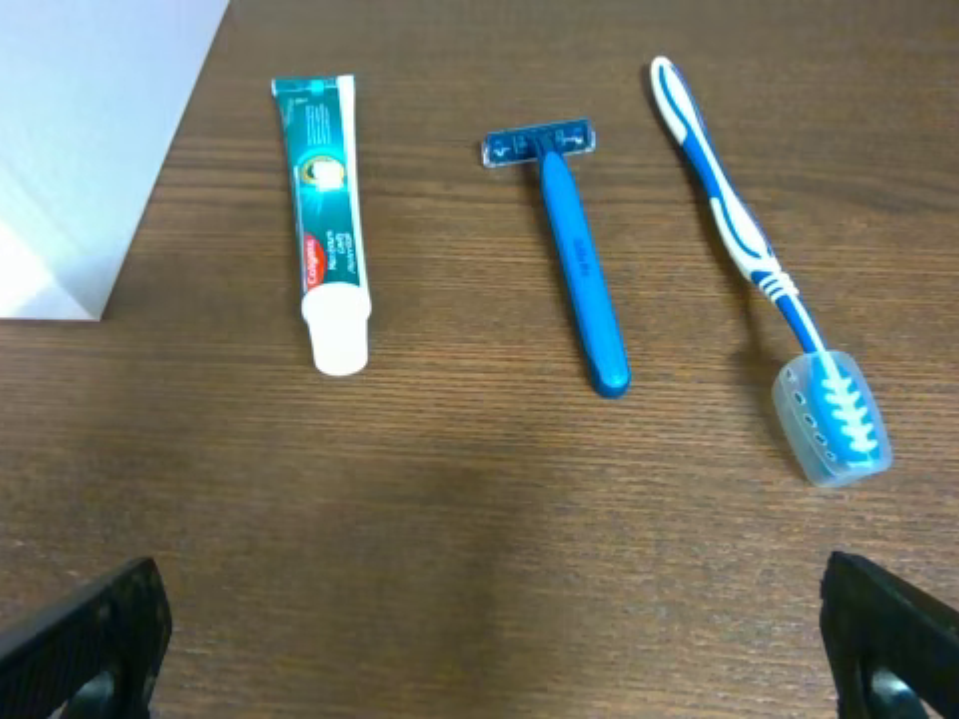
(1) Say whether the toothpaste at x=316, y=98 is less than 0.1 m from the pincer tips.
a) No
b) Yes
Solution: a
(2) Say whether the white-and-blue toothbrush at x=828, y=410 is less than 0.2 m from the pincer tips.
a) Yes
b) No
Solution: a
